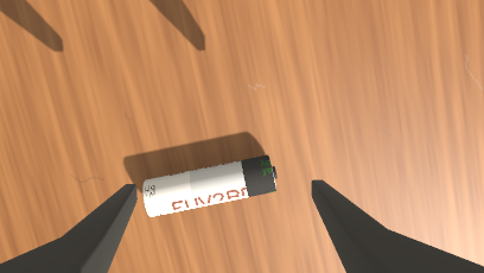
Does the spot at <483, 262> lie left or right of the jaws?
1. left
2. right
2
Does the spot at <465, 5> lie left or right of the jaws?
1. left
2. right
2
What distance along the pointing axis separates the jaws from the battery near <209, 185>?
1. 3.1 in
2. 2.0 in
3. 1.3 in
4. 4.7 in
3
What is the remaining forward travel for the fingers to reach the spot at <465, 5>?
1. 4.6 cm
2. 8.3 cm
1
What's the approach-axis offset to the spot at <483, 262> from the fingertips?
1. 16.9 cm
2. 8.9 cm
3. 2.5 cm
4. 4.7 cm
4
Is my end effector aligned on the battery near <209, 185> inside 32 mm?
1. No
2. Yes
2
